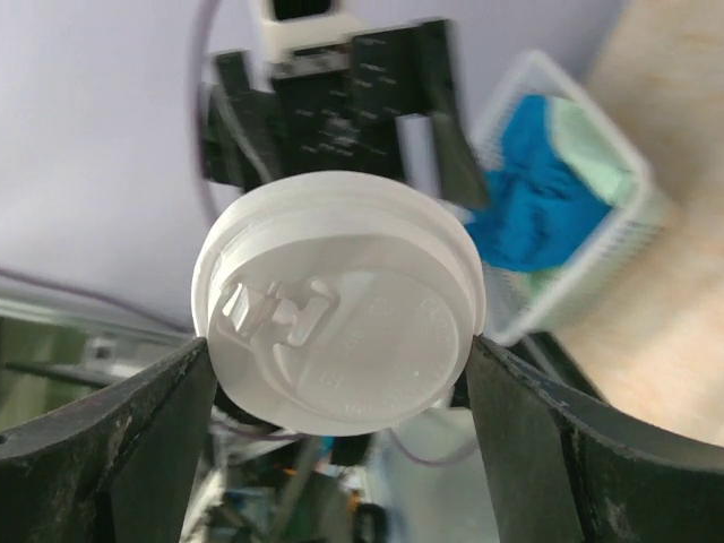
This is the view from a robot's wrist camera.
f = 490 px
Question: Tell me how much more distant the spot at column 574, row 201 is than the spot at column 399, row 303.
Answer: 0.408 m.

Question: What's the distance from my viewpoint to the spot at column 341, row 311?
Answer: 0.133 m.

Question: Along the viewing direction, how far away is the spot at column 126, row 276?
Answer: 0.813 m.

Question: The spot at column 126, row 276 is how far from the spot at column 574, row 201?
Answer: 0.692 m.

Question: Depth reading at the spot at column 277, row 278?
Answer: 0.127 m.

